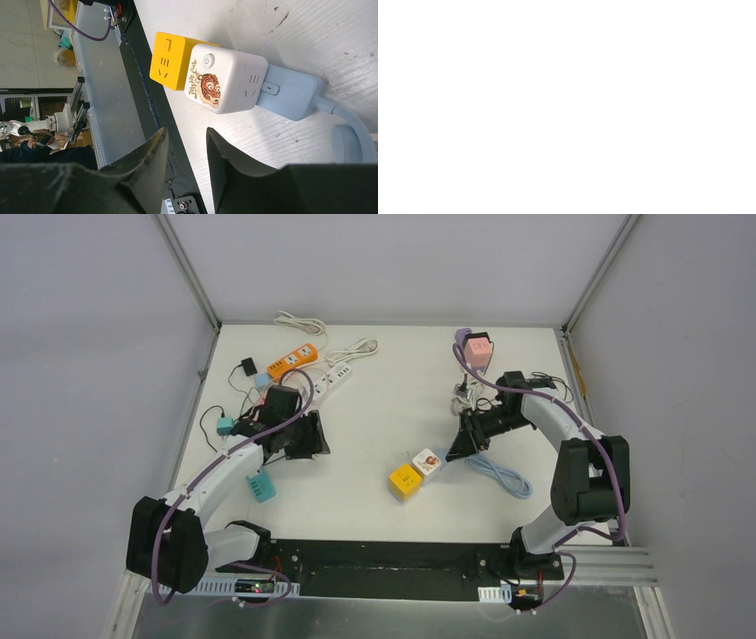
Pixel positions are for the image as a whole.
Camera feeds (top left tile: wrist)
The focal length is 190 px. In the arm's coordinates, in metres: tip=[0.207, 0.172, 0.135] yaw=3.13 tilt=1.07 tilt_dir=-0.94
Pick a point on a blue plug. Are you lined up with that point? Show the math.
Blue plug: at (290, 98)
Spot straight below the gripper: (262, 117)
Error right in the picture: about 0.042 m
Error up in the picture: about 0.024 m
Picture right, in the arm's axes = (cos(yaw), sin(yaw)) = (cos(3.13), sin(3.13)) = (-1.000, 0.012)
Picture up, in the arm's axes = (-sin(yaw), cos(yaw)) = (-0.012, -1.000)
Move = error right * picture right + error up * picture up = 0.042 * (-1.000, 0.012) + 0.024 * (-0.012, -1.000) = (-0.042, -0.023) m
New position = tip + move = (0.207, 0.172) + (-0.042, -0.023) = (0.165, 0.149) m
Distance to move = sqrt((-0.042)^2 + (-0.023)^2) = 0.048 m
Lined up (within 0.02 m)? 0.048 >= 0.02, so no
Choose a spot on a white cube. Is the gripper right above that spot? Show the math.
White cube: at (225, 78)
Spot straight below the gripper: (262, 117)
Error right in the picture: about 0.011 m (as if seen from straight overhead; perspective puts the point's pixel left of the landing spot)
Error up in the picture: about 0.042 m
Picture right, in the arm's axes = (cos(yaw), sin(yaw)) = (cos(3.13), sin(3.13)) = (-1.000, 0.012)
Picture up, in the arm's axes = (-sin(yaw), cos(yaw)) = (-0.012, -1.000)
Move = error right * picture right + error up * picture up = 0.011 * (-1.000, 0.012) + 0.042 * (-0.012, -1.000) = (-0.012, -0.042) m
New position = tip + move = (0.207, 0.172) + (-0.012, -0.042) = (0.195, 0.130) m
Distance to move = sqrt((-0.012)^2 + (-0.042)^2) = 0.044 m
Lined up (within 0.02 m)? 0.044 >= 0.02, so no
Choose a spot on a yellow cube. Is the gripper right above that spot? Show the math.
Yellow cube: at (171, 60)
Spot straight below the gripper: (262, 117)
Error right in the picture: about -0.063 m
Error up in the picture: about 0.064 m
Picture right, in the arm's axes = (cos(yaw), sin(yaw)) = (cos(3.13), sin(3.13)) = (-1.000, 0.012)
Picture up, in the arm's axes = (-sin(yaw), cos(yaw)) = (-0.012, -1.000)
Move = error right * picture right + error up * picture up = -0.063 * (-1.000, 0.012) + 0.064 * (-0.012, -1.000) = (0.062, -0.065) m
New position = tip + move = (0.207, 0.172) + (0.062, -0.065) = (0.269, 0.107) m
Distance to move = sqrt(0.062^2 + (-0.065)^2) = 0.090 m
Lined up (within 0.02 m)? 0.090 >= 0.02, so no
